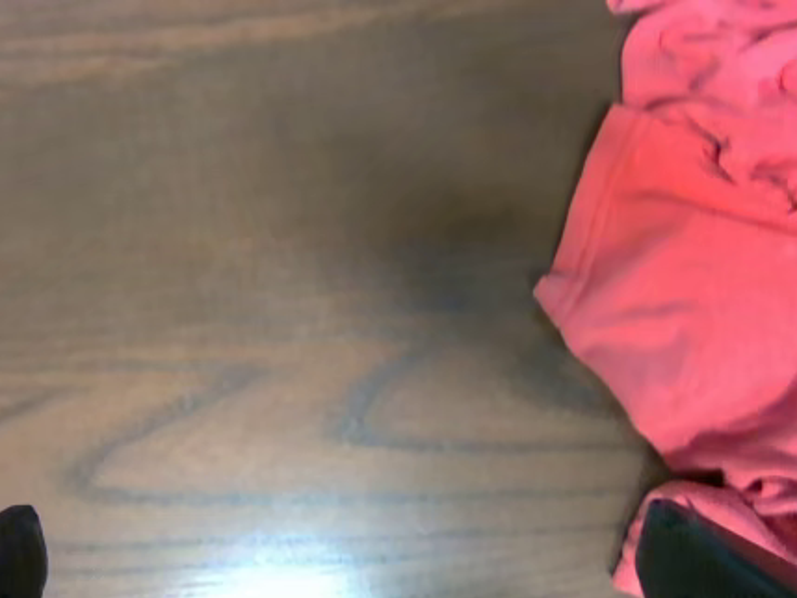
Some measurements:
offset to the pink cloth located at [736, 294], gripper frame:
Right 17.6 cm / down 2.4 cm / forward 17.8 cm.
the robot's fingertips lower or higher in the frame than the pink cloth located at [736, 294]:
Lower.
